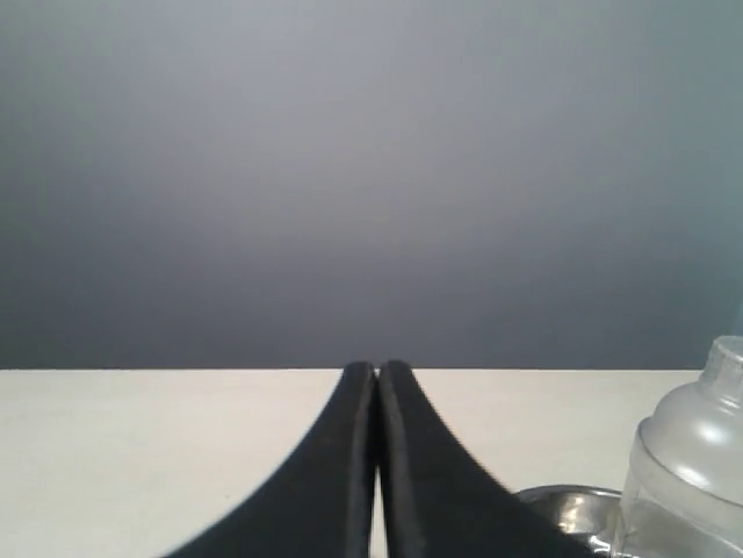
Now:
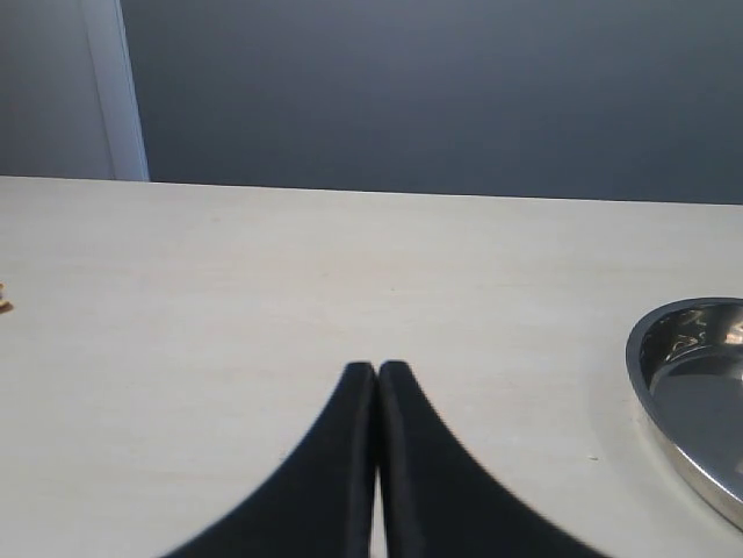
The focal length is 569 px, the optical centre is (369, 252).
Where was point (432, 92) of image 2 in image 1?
[288, 257]
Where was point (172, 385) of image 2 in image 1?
out of view
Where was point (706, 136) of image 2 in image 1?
[536, 298]
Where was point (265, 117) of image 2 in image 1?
[109, 281]
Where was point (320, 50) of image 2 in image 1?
[174, 216]
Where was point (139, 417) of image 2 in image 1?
out of view
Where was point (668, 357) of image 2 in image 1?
out of view
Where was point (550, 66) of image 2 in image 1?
[397, 236]
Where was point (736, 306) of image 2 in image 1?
[571, 495]
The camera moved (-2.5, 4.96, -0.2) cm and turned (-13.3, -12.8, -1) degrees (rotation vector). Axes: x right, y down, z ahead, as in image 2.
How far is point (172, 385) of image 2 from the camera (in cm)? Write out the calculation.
Same point in image 1: out of view, so can't triangulate
Depth ≈ 39.7 cm
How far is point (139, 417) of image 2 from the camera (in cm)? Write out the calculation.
Same point in image 1: out of view, so can't triangulate
Depth ≈ 36.9 cm
